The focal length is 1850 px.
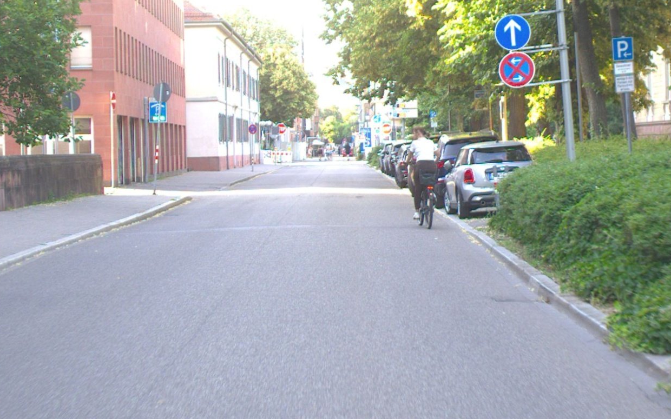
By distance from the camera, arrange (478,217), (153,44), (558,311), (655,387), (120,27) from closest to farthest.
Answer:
(655,387) → (558,311) → (478,217) → (120,27) → (153,44)

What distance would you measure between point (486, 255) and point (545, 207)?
5.69 ft

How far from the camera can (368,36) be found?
67.7m

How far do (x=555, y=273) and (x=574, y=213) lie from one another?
1492mm

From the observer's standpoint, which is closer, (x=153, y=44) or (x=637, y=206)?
(x=637, y=206)

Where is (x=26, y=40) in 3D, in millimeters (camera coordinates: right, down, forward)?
(-7155, -3886, 42836)

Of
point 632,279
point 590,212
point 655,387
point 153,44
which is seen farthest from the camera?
point 153,44

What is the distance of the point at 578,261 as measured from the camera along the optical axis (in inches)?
794

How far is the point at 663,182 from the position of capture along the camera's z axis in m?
19.6

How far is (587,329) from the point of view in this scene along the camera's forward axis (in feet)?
51.3

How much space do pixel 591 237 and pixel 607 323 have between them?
432 centimetres

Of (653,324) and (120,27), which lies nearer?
(653,324)

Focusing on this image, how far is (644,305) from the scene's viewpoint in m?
15.8

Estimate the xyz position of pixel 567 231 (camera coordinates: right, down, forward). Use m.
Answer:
(2.75, 0.26, 21.99)

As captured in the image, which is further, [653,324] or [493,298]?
[493,298]

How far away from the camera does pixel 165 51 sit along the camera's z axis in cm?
7654

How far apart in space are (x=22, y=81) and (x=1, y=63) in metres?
0.94

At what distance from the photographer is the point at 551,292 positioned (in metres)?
19.4

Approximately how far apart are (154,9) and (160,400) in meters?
61.5

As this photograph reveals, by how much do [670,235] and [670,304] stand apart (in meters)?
1.90

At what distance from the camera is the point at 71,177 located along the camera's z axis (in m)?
45.0

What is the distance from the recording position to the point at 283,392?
11393 mm

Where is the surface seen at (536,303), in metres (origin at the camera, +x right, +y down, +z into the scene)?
(1.99, 0.93, 18.41)
